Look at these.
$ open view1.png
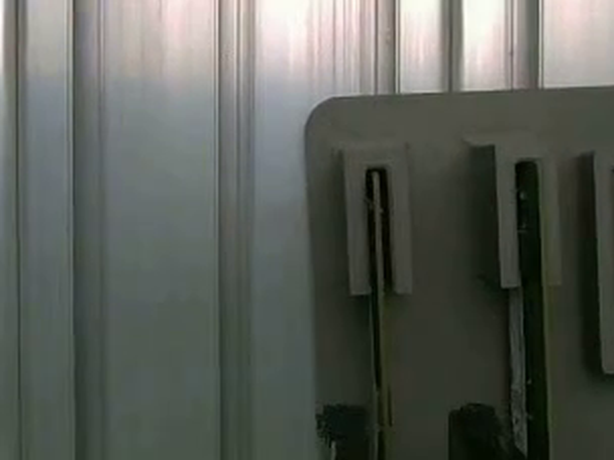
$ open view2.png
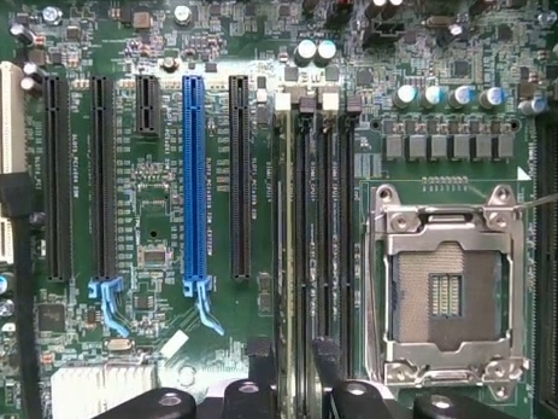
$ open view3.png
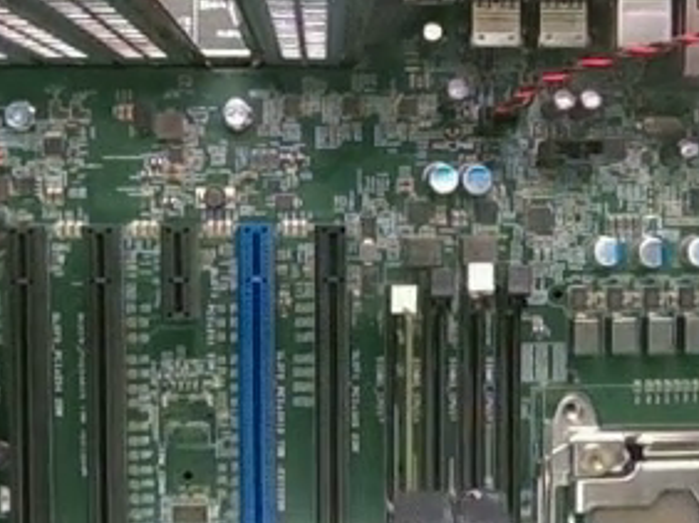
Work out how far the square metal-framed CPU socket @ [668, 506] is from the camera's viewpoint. Approx. 273 mm.
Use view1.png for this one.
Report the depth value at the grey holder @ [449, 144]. Approx. 211 mm.
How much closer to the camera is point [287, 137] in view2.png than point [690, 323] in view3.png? 57 mm.
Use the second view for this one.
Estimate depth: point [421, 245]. Approx. 219 mm.
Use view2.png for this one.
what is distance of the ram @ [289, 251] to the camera Approx. 218 mm.
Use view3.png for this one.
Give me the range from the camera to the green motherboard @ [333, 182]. Approx. 268 mm.
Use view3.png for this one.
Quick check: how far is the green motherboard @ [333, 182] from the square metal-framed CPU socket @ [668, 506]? Approx. 130 mm.
